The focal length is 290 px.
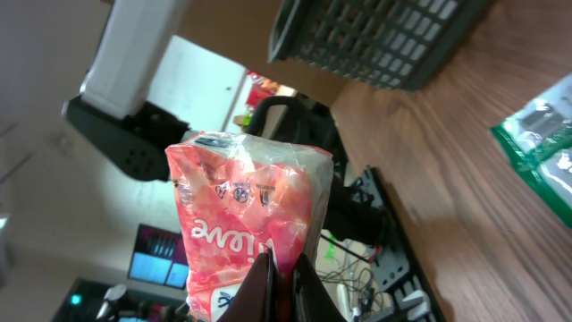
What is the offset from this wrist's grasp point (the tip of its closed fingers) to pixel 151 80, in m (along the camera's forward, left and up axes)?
(0.231, 0.149, 0.126)

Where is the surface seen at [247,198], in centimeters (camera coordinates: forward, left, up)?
(9.6, 1.2, -1.2)

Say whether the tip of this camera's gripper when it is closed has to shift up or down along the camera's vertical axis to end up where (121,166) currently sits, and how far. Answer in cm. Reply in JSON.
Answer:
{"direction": "up", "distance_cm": 2.7}

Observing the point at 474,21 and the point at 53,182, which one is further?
the point at 53,182

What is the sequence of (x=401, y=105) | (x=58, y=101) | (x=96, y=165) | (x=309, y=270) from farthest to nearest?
(x=96, y=165), (x=58, y=101), (x=401, y=105), (x=309, y=270)

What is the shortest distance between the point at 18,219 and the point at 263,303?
4625mm

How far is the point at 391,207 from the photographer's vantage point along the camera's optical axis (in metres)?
0.50

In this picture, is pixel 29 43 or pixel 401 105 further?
pixel 29 43

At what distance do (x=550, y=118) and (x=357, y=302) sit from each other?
0.37 meters

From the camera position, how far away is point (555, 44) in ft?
1.09

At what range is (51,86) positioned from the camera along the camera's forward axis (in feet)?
9.02

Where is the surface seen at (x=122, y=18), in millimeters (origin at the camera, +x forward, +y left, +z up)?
(283, 158, 140)

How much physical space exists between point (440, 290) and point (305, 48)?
403 mm

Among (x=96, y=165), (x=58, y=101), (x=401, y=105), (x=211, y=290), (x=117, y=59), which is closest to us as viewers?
(x=211, y=290)

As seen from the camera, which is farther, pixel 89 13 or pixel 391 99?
pixel 89 13

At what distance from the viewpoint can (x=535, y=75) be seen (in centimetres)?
34.1

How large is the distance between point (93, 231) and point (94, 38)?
224.3 centimetres

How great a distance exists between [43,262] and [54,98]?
2.25 metres

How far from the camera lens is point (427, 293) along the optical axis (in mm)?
371

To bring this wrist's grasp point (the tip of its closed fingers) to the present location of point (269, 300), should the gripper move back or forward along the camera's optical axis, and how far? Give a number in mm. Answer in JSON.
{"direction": "back", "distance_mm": 27}

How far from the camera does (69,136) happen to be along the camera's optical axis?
9.773ft

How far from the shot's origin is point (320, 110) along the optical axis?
6.687 ft

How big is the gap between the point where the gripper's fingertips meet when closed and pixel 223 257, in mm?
23

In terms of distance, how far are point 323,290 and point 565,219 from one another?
311 mm

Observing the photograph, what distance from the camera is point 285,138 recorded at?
222.0 centimetres

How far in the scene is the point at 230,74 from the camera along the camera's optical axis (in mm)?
2690

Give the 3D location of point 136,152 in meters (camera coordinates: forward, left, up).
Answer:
(0.338, 0.172, 0.009)
